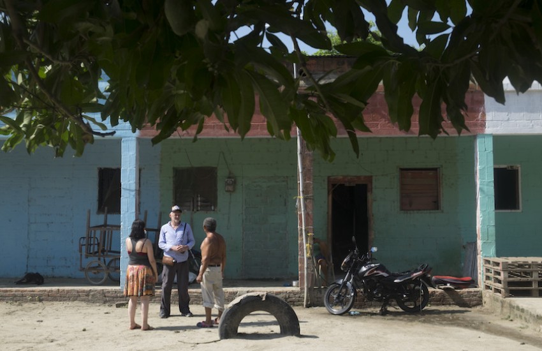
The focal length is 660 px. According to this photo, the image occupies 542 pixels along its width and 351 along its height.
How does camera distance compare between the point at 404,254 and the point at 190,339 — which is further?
the point at 404,254

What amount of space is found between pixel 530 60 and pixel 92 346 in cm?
724

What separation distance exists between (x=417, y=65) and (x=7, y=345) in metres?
7.73

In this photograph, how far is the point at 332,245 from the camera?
14.9 metres

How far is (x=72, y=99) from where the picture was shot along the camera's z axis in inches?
162

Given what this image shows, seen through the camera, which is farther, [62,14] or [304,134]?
[304,134]

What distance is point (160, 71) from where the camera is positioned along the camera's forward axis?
256 centimetres

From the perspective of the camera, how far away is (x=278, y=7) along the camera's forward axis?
245cm

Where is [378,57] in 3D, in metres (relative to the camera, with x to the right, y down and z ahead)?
(0.45, -0.49, 2.75)

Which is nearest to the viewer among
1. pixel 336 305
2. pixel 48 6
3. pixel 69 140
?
pixel 48 6

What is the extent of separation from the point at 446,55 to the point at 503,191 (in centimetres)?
1192

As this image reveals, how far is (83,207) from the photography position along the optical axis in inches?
554

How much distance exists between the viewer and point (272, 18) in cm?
238

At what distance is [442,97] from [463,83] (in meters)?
0.20

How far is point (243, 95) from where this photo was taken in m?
2.43

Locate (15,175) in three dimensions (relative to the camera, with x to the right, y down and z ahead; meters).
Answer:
(-5.46, -0.01, 14.10)

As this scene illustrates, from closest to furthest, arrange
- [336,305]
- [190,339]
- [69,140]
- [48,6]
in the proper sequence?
[48,6] → [69,140] → [190,339] → [336,305]

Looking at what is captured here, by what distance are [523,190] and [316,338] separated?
7079 mm

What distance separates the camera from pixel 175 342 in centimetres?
851

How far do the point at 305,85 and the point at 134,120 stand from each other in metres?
7.24

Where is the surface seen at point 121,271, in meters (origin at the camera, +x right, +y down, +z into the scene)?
(-2.68, 1.72, 11.81)

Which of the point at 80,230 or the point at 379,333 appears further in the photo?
the point at 80,230

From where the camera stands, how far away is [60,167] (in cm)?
1411
